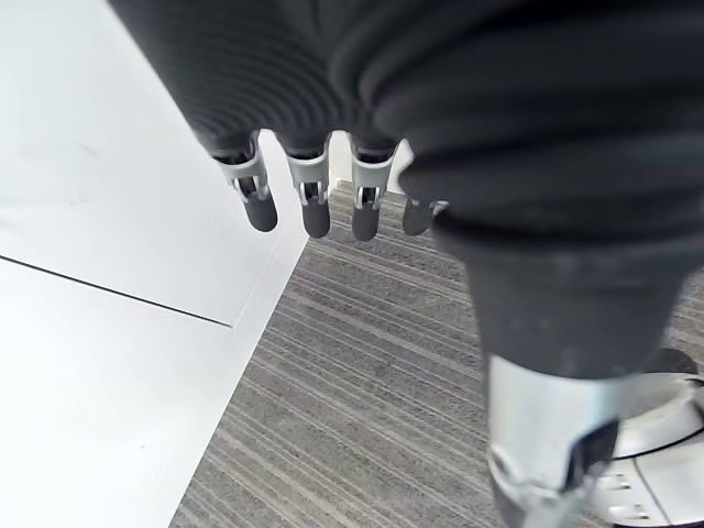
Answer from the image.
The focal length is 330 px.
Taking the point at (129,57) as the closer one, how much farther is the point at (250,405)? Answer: Roughly 29.9 cm farther from the camera.
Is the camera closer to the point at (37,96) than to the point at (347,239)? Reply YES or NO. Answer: YES
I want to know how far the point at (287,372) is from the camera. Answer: Close to 59.1 cm.
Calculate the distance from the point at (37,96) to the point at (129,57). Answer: Straight line: 8.2 cm.
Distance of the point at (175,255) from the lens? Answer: Depth: 42.2 cm.
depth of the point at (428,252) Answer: Roughly 58.2 cm.
